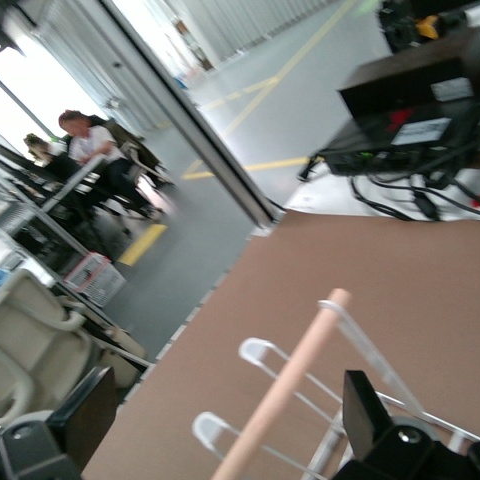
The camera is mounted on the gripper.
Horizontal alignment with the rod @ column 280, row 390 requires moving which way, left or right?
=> right
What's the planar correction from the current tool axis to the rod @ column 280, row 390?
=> 2.6 cm right; 3.2 cm down
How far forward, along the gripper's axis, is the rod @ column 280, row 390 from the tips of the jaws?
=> 6.7 cm
